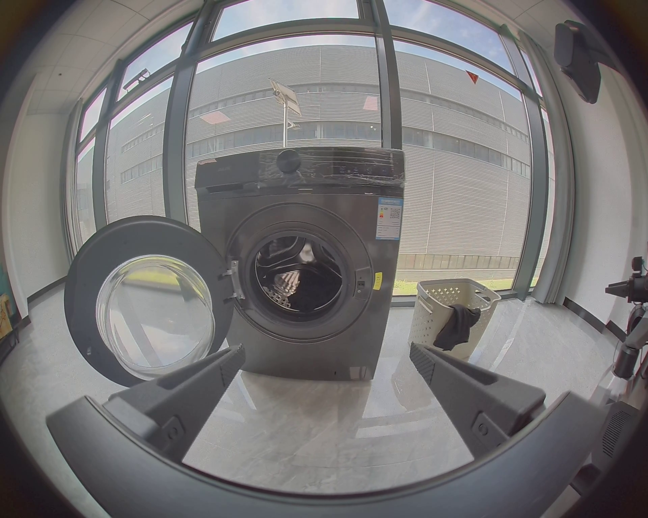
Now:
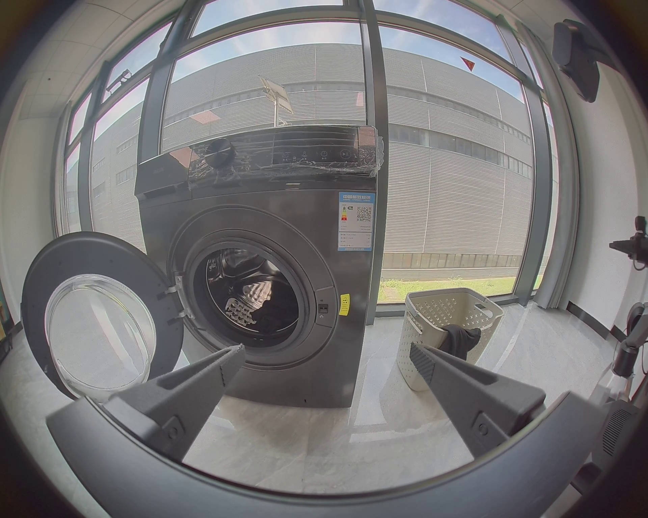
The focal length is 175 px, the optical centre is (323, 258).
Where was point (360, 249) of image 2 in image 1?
[392, 239]
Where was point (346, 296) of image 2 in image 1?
[380, 274]
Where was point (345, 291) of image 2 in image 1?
[379, 270]
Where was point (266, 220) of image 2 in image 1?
[323, 215]
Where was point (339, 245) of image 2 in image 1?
[376, 235]
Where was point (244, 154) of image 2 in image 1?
[309, 165]
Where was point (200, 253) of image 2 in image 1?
[262, 240]
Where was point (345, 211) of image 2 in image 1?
[382, 211]
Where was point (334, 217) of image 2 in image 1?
[374, 214]
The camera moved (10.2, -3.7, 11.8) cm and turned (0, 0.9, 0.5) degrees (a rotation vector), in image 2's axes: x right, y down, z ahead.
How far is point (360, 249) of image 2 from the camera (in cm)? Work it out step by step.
Match in image 1: (392, 239)
Lens distortion: small
Without the rotation = (392, 239) rotated by (0, -0.9, -0.5) degrees = (389, 239)
Shift in x = 389 - 360 = 29 px
Pixels from centre = 389 - 323 = 66 px
Depth = (focal length · move right - pixels from centre · move ahead) / shift = (175 · 10.2 - 66 · 11.8) / 29 = (1785 - 778.8) / 29 = 1006.2 / 29 = 34.7 cm
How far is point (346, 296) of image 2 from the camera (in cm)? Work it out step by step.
Match in image 1: (380, 274)
Lens distortion: small
Without the rotation = (380, 274) rotated by (0, -0.9, -0.5) degrees = (377, 273)
Shift in x = 377 - 346 = 31 px
Pixels from centre = 377 - 323 = 54 px
Depth = (focal length · move right - pixels from centre · move ahead) / shift = (175 · 10.2 - 54 · 11.8) / 31 = (1785 - 637.2) / 31 = 1147.8 / 31 = 37.0 cm
